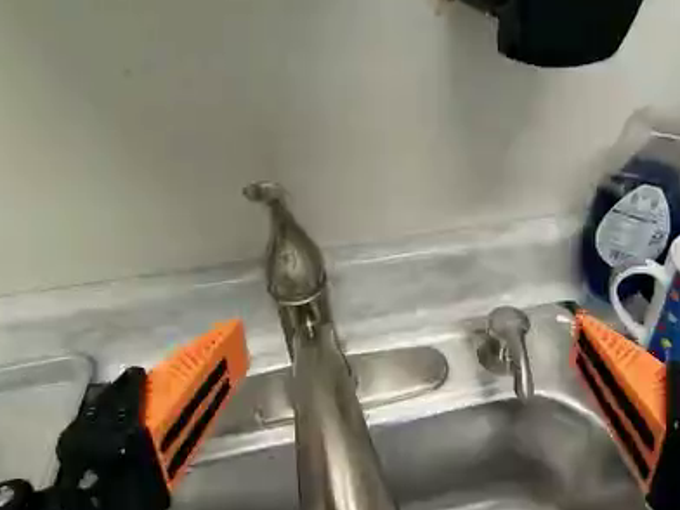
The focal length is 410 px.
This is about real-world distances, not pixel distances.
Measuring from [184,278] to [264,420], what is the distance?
0.165 m

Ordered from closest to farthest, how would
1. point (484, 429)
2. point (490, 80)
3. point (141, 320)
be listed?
point (490, 80) → point (484, 429) → point (141, 320)

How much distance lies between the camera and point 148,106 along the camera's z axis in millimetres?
344

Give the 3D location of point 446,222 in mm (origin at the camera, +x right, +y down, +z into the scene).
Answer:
(120, -36, 453)

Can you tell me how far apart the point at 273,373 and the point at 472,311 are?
0.239m

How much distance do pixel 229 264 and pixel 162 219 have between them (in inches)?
3.12

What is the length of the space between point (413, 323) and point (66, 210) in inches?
14.15

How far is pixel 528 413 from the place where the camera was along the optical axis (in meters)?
0.419

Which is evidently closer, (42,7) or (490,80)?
(42,7)

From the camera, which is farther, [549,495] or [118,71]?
[549,495]

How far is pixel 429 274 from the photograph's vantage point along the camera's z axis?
46.9 cm

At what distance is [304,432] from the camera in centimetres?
20.9

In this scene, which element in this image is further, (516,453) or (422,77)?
(516,453)

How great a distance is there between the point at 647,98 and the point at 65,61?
0.497 metres

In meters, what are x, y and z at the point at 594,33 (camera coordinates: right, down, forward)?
(0.158, -0.139, 0.230)

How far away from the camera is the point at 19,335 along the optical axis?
46.8 centimetres

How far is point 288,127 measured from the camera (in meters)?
0.363

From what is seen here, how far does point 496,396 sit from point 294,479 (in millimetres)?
223

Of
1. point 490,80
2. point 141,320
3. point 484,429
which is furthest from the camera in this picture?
point 141,320

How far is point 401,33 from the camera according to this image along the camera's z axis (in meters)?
0.315

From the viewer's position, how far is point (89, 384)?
0.483m

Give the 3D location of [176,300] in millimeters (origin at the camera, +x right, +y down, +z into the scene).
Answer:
(-164, 46, 458)

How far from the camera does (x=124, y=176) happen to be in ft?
1.258
